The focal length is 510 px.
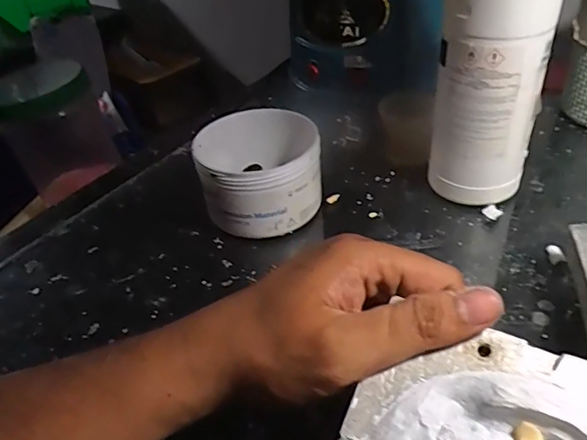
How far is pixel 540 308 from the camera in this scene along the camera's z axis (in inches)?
11.93

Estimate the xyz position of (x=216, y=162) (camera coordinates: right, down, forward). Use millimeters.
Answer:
(-59, -44, 386)

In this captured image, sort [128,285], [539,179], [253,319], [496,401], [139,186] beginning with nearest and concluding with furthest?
[496,401]
[253,319]
[128,285]
[539,179]
[139,186]

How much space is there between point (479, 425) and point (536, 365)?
0.104ft

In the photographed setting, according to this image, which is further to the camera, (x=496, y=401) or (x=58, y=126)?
(x=58, y=126)

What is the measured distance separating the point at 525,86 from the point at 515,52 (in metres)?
0.025

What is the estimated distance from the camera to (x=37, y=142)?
49.5cm

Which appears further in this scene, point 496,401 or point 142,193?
point 142,193

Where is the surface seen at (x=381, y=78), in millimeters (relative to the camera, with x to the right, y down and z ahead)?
(74, -119, 426)

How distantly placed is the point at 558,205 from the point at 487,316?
226mm

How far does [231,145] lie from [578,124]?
31.2 centimetres

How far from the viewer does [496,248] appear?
13.65 inches

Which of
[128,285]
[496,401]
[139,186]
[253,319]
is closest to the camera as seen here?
[496,401]

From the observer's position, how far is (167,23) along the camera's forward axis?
2.741 feet

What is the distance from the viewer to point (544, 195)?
1.270 feet

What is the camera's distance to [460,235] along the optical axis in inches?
14.18

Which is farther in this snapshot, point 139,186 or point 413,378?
point 139,186

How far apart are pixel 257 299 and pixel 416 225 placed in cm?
19.0

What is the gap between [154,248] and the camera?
38.0 centimetres

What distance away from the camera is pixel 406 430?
18.5 cm

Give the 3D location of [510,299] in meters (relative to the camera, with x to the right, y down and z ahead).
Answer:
(0.132, 0.048, 0.310)

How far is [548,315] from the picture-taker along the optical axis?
29.9 cm

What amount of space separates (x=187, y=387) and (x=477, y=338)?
121 millimetres
